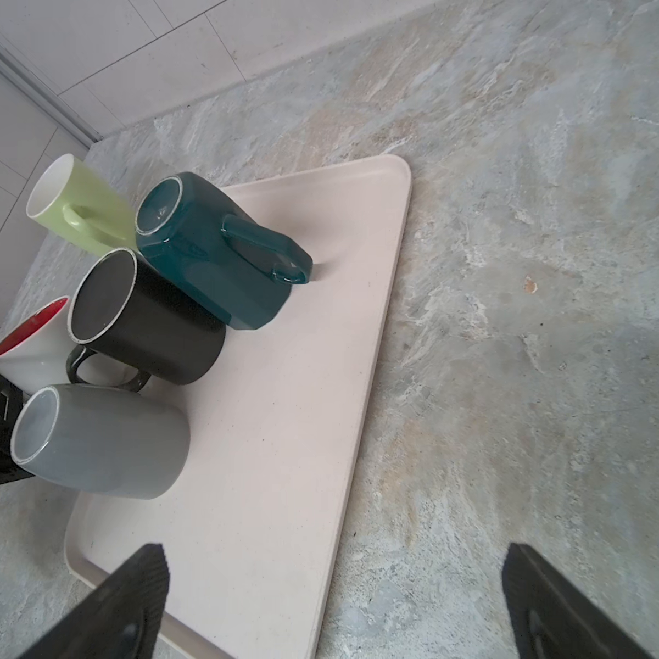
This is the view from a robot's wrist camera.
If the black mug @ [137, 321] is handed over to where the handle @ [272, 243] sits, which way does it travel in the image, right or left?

right

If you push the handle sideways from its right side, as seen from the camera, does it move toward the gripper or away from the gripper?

away from the gripper

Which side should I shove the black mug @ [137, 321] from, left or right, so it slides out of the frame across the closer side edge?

right

